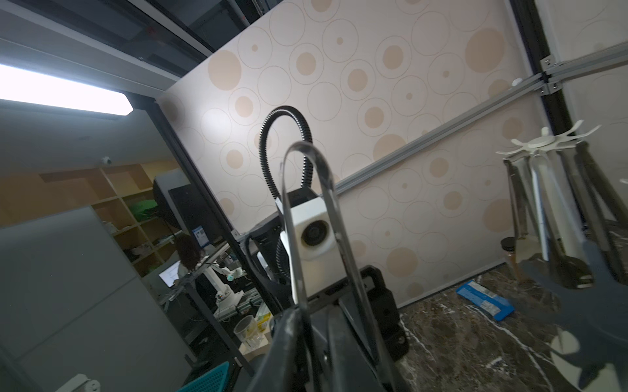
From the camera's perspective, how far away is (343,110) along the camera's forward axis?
66.4 centimetres

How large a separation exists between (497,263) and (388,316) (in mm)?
779

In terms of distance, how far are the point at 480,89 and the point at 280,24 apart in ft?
1.964

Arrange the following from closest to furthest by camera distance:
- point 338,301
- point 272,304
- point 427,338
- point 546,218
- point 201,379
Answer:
point 338,301, point 546,218, point 427,338, point 272,304, point 201,379

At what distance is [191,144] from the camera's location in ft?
2.351

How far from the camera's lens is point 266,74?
66.0 centimetres

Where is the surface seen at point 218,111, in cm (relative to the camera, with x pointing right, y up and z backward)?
(-29.5, 24.3, -69.0)

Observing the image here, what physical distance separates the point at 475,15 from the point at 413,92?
23.5cm

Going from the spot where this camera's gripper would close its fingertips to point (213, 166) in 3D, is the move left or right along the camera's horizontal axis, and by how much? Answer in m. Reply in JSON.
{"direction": "left", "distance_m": 0.330}

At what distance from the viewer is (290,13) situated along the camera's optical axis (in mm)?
625

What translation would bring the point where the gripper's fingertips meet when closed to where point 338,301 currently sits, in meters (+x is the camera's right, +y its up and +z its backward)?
(0.020, -0.027, -0.076)

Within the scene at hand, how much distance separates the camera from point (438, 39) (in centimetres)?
61.1

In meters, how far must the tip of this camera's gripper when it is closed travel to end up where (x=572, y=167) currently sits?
0.383

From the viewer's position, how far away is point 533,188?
11.81 inches

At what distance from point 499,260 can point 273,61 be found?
93.8 cm

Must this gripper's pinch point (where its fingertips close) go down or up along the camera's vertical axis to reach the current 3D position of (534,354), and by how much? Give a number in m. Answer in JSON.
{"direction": "down", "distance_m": 0.252}

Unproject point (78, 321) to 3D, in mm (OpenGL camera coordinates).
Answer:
(-1859, -942, -1736)

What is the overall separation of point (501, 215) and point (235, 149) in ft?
2.873

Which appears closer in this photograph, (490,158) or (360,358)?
(360,358)

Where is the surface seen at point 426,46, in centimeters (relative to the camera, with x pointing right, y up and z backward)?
(31.9, 38.9, -61.6)

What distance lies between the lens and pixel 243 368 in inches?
30.34

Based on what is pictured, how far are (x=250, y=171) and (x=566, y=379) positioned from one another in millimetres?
828

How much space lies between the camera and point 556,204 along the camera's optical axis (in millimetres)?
286

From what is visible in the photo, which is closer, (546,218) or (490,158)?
(546,218)

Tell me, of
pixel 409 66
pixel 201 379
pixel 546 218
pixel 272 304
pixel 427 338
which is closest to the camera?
pixel 546 218

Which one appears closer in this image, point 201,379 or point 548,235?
point 548,235

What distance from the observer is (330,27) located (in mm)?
624
